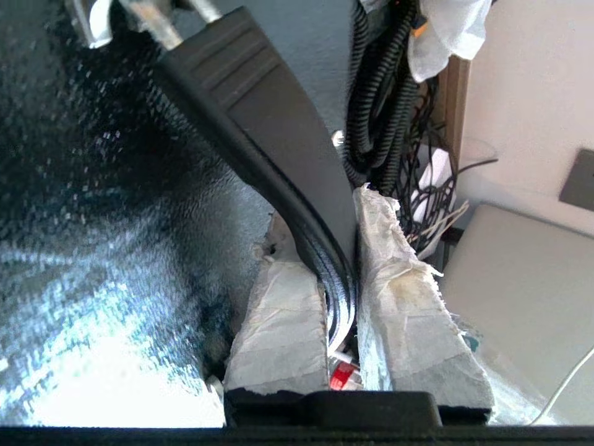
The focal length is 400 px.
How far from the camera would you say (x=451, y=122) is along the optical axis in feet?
2.53

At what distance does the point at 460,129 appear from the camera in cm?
77.5

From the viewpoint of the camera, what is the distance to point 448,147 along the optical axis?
0.79m

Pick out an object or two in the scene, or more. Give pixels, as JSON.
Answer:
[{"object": "case handle", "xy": [267, 123]}]

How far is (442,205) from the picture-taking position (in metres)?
0.79
